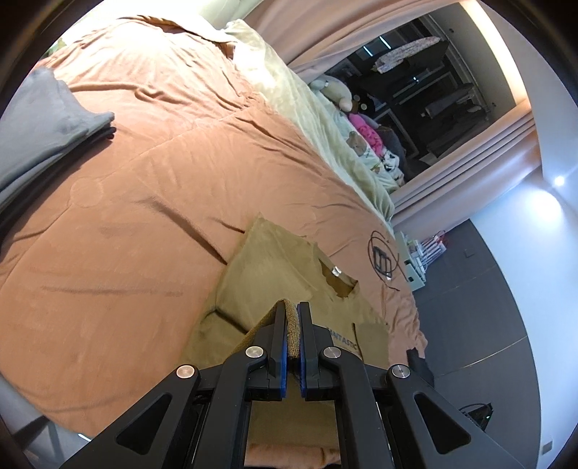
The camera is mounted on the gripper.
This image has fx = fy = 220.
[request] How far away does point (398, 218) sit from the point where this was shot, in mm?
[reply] 1775
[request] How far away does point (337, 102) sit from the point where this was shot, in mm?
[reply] 1344
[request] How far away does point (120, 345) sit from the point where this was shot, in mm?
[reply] 167
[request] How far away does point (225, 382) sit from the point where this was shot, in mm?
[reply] 61
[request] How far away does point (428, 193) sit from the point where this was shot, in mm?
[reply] 1613
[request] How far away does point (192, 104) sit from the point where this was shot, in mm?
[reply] 462
